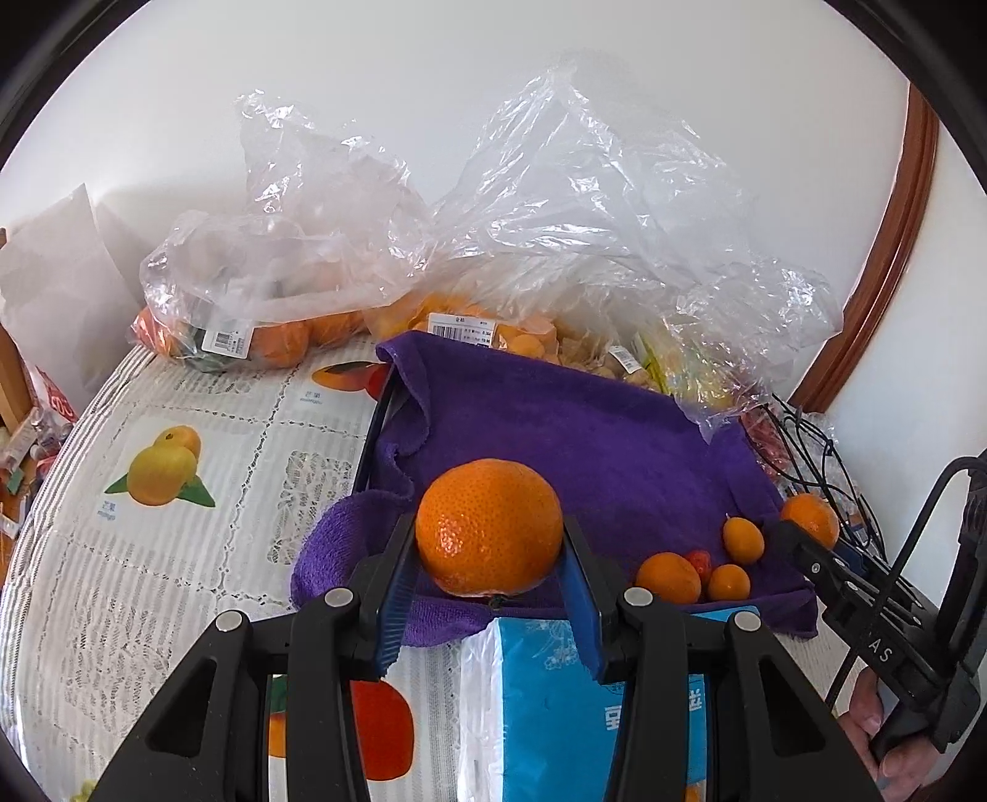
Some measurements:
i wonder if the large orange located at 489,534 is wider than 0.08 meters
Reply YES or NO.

NO

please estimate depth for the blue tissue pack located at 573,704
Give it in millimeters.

approx. 103 millimeters

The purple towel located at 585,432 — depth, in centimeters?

approx. 30.6 centimeters

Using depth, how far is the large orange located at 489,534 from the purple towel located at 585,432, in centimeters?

approx. 23.3 centimeters

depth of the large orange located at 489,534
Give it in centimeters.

approx. 8.8 centimeters

